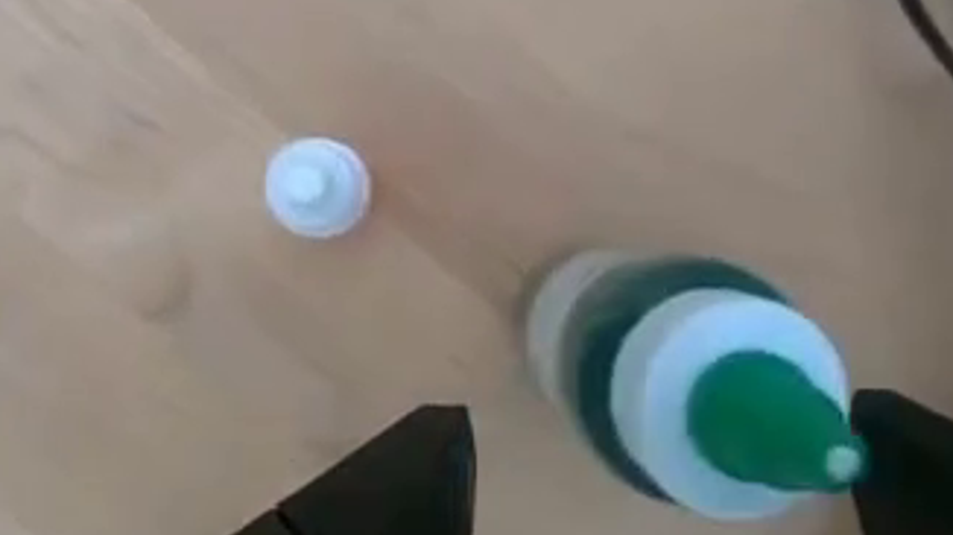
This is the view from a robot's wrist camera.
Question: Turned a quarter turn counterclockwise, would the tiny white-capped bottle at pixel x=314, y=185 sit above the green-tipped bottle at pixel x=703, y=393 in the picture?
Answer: No

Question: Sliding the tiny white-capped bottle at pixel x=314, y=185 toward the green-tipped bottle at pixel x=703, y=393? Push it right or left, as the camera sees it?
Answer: Right

